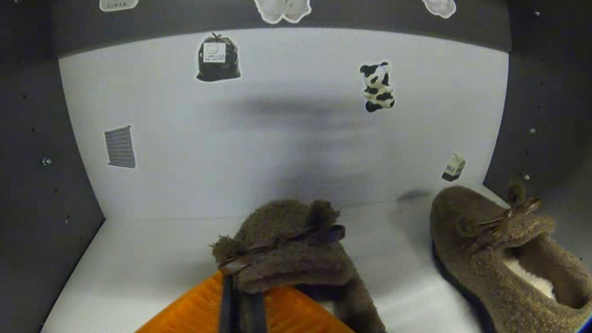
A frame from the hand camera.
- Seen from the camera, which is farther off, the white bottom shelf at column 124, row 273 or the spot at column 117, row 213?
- It would be the spot at column 117, row 213.
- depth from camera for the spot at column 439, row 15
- About 21.2 centimeters.
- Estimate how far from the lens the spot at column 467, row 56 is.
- Around 23.9 centimeters.
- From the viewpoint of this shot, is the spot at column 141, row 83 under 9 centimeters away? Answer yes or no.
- No
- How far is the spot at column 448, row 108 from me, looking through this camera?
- Looks like 26.8 centimeters.
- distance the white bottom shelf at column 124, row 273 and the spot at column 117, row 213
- I'd say 9.7 centimeters.
